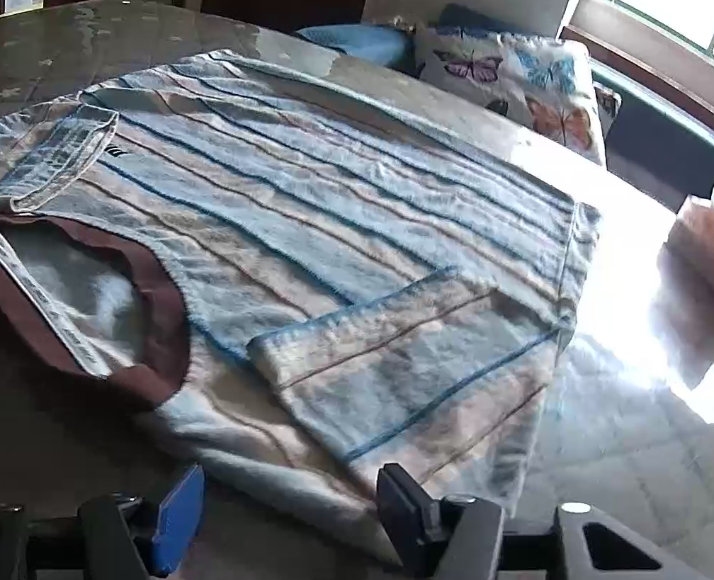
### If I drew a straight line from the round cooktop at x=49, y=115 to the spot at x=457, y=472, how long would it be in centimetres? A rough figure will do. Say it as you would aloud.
not in this picture

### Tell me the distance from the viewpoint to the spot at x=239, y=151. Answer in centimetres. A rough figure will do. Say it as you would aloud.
thirty-seven centimetres

